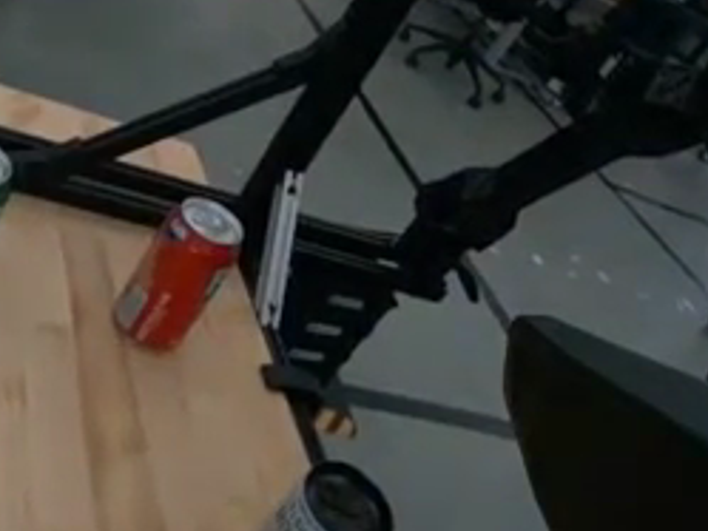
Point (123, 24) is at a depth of 3.5m.
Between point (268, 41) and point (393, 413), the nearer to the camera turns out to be point (393, 413).
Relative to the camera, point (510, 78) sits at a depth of 5.6m.
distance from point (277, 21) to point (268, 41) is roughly 0.3m
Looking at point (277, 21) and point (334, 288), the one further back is point (277, 21).
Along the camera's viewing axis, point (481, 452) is 2.7m out.
